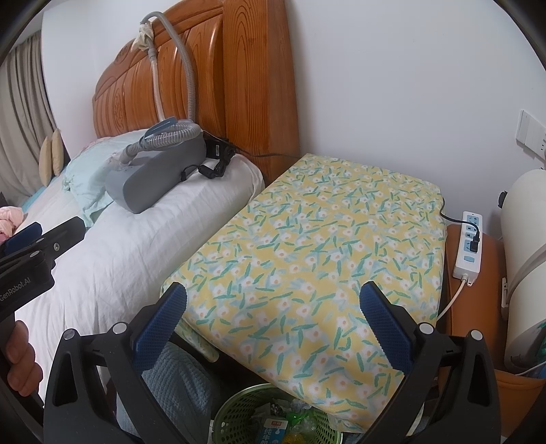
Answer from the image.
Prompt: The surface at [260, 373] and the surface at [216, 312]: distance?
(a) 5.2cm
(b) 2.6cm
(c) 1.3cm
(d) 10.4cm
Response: d

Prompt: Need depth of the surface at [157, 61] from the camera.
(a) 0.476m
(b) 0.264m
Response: a

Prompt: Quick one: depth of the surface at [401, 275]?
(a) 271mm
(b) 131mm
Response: a

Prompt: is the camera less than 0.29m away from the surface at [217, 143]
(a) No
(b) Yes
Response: a

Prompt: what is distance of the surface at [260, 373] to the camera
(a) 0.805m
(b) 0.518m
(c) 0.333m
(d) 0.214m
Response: d

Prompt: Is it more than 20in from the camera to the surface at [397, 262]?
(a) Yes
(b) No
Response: b

